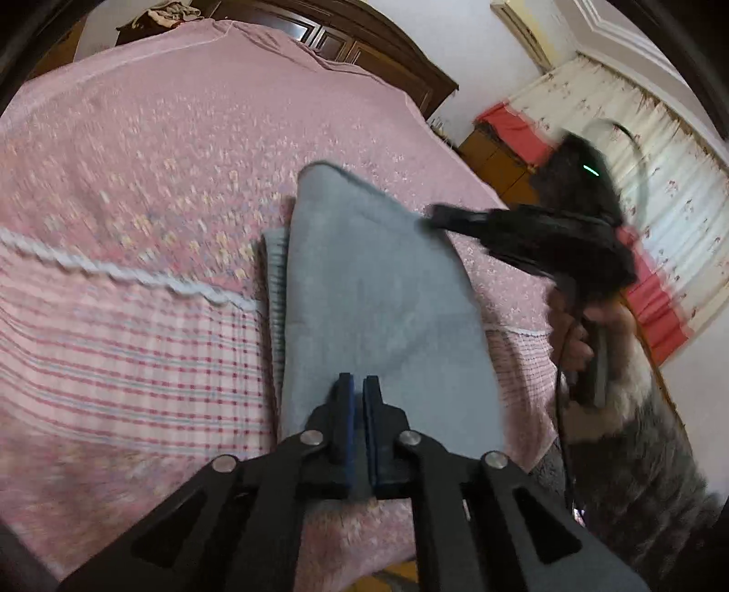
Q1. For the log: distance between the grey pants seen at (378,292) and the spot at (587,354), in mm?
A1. I'd say 178 mm.

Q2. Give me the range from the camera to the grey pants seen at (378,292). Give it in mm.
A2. It's about 181 mm away.

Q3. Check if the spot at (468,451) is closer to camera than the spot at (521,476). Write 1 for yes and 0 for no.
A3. 0

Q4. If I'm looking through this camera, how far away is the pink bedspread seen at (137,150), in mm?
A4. About 135 mm.

